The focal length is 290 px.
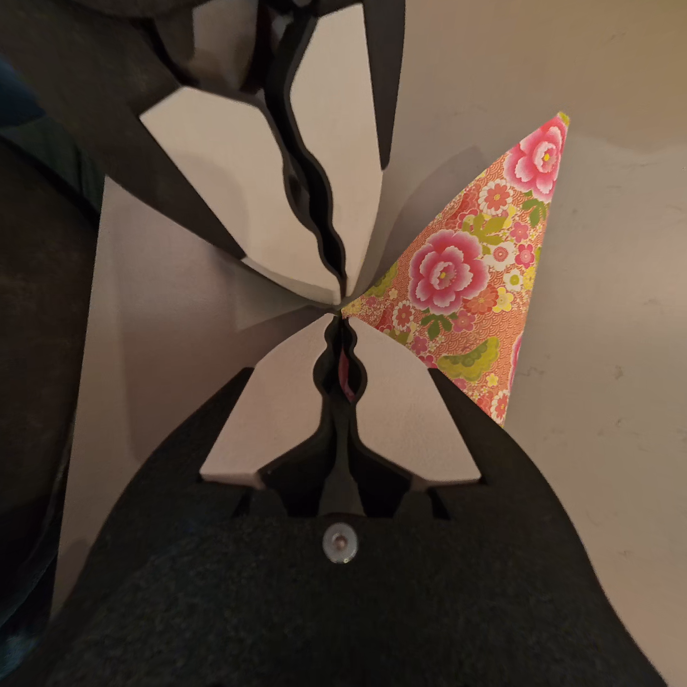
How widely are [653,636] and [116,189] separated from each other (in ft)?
1.203

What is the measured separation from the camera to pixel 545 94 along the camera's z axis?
6.33 inches

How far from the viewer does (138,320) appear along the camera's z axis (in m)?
0.134

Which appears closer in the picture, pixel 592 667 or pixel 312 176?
pixel 592 667

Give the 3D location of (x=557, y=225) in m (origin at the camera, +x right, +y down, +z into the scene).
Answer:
(0.119, -0.066, 0.161)

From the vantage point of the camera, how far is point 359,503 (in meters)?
0.145

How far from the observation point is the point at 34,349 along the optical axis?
15.7cm

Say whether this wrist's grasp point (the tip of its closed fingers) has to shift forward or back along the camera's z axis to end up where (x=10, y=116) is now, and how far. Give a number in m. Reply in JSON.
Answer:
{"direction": "forward", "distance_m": 0.076}

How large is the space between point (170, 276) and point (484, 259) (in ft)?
0.455

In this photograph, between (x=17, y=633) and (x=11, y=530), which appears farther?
(x=17, y=633)

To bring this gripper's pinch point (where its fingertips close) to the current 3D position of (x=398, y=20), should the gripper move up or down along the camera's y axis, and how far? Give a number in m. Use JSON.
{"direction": "up", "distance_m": 0.077}

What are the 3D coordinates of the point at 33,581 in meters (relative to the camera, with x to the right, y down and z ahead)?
(-0.208, 0.160, 0.193)

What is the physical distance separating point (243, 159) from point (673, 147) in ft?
0.815

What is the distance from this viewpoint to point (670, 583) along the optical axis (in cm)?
16.4

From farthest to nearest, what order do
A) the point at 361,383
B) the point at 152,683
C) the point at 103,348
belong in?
1. the point at 103,348
2. the point at 361,383
3. the point at 152,683

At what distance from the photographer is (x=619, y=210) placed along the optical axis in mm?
165

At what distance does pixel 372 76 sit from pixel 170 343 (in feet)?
0.425

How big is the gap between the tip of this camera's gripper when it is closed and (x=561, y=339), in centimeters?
12.3

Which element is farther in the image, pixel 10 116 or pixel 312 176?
pixel 10 116

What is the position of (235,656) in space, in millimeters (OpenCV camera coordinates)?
(-14, 41, 38)

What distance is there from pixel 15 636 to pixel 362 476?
31.3 centimetres

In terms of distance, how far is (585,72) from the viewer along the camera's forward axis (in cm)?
16.4

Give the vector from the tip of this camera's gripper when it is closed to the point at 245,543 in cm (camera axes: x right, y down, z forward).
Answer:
(-1.6, 4.4, -9.4)

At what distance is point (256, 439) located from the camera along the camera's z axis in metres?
0.071

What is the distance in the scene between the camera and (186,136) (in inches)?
2.72

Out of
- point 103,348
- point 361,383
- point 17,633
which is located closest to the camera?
point 361,383

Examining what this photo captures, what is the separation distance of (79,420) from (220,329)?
7.4 centimetres
